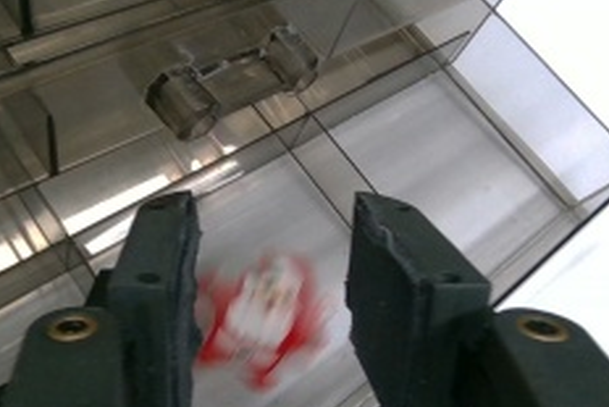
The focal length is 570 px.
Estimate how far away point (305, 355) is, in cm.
14.2
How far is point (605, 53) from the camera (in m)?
0.23
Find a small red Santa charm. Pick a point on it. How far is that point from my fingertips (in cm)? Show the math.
Where the fingertips would meet: at (284, 246), depth ≈ 11.2 cm
Small red Santa charm: at (266, 308), depth ≈ 14.5 cm
Ahead = object depth - fingertip depth = 14.5 - 11.2 = 3.3 cm
Right of the fingertips ≈ -0.2 cm
Down from the fingertips ≈ 1.6 cm
Distance = sqrt(ahead^2 + right^2 + down^2) = sqrt(3.3^2 + (-0.2)^2 + 1.6^2) = 3.7 cm
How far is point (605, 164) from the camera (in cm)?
16.8
